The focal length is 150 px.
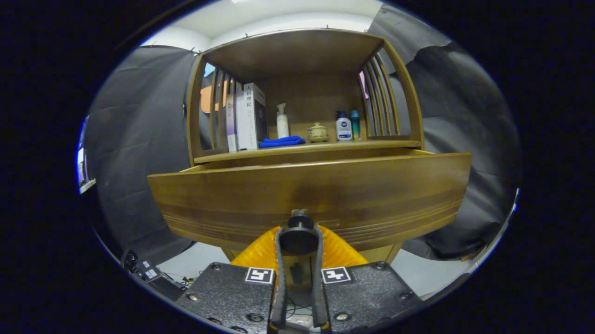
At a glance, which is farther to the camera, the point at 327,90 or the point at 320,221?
the point at 327,90

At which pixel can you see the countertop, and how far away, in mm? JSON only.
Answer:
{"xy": [307, 147], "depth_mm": 255}

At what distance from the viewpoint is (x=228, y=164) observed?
28.2cm

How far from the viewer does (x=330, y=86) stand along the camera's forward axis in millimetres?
534

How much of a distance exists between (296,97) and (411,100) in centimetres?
45.7

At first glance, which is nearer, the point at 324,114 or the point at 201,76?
the point at 201,76

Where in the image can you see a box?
(151, 273)

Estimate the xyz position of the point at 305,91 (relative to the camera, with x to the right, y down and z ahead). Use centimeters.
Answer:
(1.4, -38.1, 54.9)

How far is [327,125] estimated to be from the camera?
57.6 centimetres

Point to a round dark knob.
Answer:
(299, 234)

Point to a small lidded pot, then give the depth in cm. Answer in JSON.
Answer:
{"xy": [318, 131], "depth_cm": 50.7}

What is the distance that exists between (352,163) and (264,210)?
0.103 meters

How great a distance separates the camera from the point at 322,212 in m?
0.146

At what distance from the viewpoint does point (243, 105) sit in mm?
417

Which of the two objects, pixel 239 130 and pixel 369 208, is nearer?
pixel 369 208

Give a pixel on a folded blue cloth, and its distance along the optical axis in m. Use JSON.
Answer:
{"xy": [282, 141], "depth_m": 0.457}

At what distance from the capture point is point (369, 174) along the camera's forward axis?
0.136 meters

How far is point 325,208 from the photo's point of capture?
145 mm

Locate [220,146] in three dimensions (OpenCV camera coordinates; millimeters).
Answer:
(-256, -87, 417)

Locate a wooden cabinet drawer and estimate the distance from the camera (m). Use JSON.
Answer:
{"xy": [311, 190], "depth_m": 0.141}

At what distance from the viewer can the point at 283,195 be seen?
0.472 ft

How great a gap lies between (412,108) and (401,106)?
2.135ft

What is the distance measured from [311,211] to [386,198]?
0.270ft
